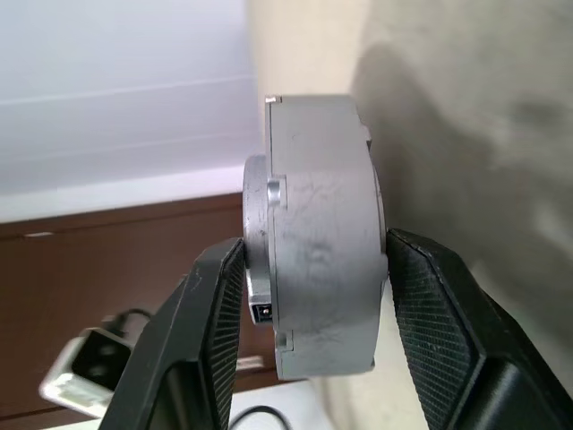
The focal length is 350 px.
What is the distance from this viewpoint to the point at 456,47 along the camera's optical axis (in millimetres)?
91

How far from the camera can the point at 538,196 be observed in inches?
3.02

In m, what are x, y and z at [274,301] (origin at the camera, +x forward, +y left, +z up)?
(0.089, 0.002, -0.022)

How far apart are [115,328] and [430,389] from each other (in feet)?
0.886

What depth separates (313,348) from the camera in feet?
0.319

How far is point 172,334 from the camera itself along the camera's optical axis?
6.4 centimetres

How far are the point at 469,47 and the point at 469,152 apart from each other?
0.026 m

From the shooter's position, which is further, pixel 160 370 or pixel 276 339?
pixel 276 339

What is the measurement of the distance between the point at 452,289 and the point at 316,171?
4.1cm

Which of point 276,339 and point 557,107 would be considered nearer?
point 557,107

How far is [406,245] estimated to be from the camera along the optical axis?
83 mm

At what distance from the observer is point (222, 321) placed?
70 millimetres

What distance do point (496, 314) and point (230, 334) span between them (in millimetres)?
52

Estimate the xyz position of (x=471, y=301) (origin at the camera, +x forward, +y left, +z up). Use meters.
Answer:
(0.066, -0.035, -0.016)

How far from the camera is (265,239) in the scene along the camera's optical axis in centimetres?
9.2

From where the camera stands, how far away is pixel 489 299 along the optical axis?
0.068 meters

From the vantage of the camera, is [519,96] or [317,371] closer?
[519,96]

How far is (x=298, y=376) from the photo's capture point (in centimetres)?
10.6

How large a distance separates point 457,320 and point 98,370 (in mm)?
244

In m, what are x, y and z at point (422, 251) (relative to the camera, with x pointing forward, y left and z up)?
(0.077, -0.030, -0.008)

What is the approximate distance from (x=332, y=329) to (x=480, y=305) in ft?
0.127
